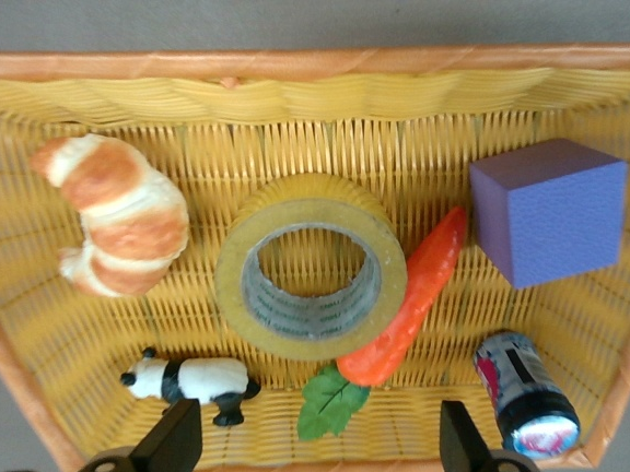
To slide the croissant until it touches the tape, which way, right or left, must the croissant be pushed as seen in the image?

right

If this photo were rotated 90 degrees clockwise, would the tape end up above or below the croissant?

below

